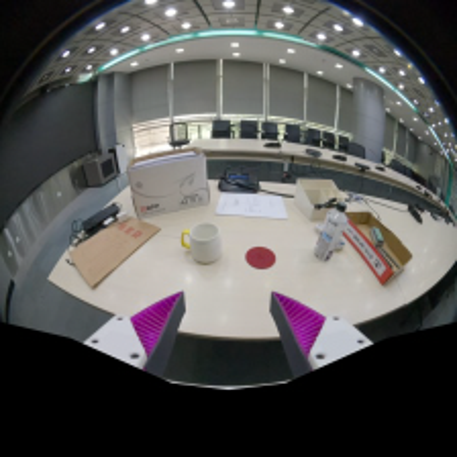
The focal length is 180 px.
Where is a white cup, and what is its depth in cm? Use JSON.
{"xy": [205, 245], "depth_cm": 46.5}
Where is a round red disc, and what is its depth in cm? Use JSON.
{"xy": [258, 258], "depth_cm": 52.5}
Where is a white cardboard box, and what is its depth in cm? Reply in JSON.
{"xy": [168, 182], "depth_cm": 65.0}
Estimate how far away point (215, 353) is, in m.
0.898
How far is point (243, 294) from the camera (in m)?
0.419
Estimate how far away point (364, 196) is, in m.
0.958
